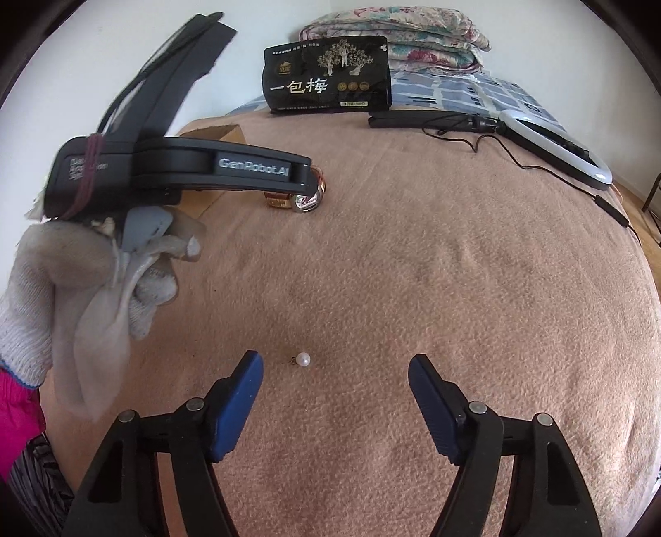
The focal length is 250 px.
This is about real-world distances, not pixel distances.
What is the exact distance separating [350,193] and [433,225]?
86mm

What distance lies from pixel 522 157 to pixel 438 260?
0.27 m

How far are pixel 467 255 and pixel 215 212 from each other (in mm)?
252

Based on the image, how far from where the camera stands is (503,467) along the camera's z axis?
3.62 inches

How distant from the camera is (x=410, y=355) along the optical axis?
14.1 cm

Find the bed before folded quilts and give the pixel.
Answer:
(396, 37)

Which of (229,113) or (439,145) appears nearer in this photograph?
(439,145)

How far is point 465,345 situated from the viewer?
138 millimetres

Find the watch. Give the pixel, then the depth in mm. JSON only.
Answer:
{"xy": [305, 203], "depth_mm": 223}

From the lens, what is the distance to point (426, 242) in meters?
0.19

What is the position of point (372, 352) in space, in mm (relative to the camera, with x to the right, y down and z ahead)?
(23, 39, 146)

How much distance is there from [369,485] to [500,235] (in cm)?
20.8

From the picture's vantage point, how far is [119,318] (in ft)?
0.30

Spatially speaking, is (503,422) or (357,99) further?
(357,99)

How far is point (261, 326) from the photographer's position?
0.17 meters

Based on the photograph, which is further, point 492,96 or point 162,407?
point 492,96

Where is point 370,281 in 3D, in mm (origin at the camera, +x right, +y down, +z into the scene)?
(26, -4, 174)

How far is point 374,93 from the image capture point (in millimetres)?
329

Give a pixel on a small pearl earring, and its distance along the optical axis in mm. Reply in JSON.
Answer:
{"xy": [302, 359], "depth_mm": 145}

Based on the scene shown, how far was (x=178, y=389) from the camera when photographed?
0.480ft
